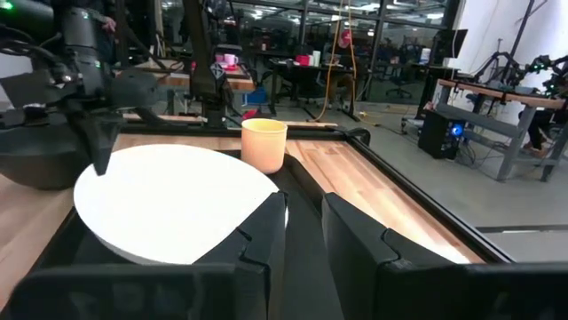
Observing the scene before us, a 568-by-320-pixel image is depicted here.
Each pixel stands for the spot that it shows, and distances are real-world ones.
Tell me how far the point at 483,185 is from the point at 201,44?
2656mm

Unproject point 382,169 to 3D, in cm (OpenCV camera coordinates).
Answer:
(21.6, 1.9, 62.4)

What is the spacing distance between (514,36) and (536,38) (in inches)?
8.16

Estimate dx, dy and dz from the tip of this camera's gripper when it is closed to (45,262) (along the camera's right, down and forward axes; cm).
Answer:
(-24.0, 8.0, 16.9)

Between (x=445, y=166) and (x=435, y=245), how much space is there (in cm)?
274.8

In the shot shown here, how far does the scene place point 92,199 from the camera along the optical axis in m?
0.310

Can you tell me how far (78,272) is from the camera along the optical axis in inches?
1.36

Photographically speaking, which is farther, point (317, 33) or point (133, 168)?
point (317, 33)

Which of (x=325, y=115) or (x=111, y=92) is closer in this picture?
(x=111, y=92)

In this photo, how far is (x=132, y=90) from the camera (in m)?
0.346

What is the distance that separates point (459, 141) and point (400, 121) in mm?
1259

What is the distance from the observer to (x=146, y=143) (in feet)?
2.105

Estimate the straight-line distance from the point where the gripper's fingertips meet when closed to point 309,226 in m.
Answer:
0.314

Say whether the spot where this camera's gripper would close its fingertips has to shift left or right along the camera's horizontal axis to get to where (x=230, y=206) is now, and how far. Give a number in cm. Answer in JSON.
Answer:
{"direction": "left", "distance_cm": 8.0}

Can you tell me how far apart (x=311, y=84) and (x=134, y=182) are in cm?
351.5

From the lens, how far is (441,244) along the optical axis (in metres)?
0.398

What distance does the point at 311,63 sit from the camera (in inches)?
138.40

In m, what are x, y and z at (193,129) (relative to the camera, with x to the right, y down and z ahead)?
(-0.221, -0.078, 0.716)

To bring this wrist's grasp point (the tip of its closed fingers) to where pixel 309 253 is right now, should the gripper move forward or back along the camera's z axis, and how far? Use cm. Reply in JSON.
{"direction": "forward", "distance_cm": 25.0}

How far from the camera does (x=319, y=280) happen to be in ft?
1.050

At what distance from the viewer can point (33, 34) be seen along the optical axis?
0.978 feet

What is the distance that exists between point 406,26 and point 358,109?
138.1 centimetres

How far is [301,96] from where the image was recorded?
3754 mm

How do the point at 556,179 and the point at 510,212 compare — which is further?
the point at 556,179

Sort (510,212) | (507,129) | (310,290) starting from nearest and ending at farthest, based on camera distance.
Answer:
(310,290) → (510,212) → (507,129)

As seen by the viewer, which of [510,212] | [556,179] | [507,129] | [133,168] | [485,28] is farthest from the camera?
[485,28]

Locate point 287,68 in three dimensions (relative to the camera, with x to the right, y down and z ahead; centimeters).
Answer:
(6.2, -112.0, 349.6)
